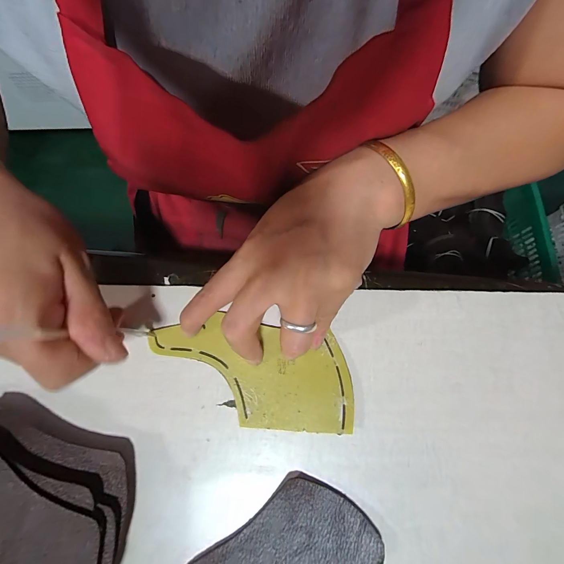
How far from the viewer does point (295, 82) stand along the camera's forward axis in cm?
16.6

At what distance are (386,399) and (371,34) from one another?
0.221m

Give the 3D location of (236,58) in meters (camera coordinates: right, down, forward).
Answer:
(-0.023, -0.111, 0.152)

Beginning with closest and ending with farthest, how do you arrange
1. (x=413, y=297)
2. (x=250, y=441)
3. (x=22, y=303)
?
(x=22, y=303) < (x=250, y=441) < (x=413, y=297)

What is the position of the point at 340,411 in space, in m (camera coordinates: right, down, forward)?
(0.041, 0.091, 0.214)

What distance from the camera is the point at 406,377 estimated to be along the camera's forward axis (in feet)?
0.741

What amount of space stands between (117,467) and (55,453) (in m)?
0.040

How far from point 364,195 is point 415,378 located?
0.139 metres

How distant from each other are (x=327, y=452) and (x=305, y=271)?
0.131m

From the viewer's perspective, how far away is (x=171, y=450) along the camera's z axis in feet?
0.689

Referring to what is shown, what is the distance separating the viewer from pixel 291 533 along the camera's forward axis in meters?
0.198

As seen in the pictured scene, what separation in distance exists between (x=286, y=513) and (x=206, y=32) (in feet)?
0.921

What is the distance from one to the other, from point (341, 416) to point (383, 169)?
166 millimetres

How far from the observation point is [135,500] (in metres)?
0.200

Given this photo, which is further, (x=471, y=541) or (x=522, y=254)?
(x=522, y=254)

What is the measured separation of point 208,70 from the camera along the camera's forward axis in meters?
0.158

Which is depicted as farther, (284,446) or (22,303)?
(284,446)

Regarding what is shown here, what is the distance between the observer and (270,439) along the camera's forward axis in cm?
21.3

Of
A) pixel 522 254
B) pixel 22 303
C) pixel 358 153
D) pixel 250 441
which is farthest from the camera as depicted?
pixel 522 254

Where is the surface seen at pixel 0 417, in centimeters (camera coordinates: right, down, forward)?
(-17.9, 8.6, 19.4)

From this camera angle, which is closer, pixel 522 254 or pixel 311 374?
pixel 311 374

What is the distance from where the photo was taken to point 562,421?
222mm

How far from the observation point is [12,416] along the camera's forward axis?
0.196 metres
